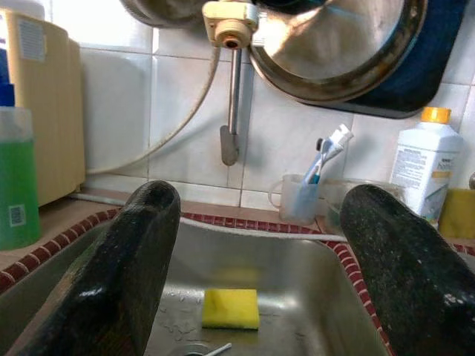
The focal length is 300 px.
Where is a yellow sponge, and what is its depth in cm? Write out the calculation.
Position in the image: (228, 308)
Edge pixels: (203, 309), (257, 309)
Span in pixels = 257 - 203 = 54 px
Physical span ≈ 8.7 cm
Depth = focal length * physical span / span in pixels = 300 * 8.7 / 54 = 48.3 cm
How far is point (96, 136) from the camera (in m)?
0.56
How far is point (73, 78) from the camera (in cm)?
48.5
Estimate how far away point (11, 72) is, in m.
0.37
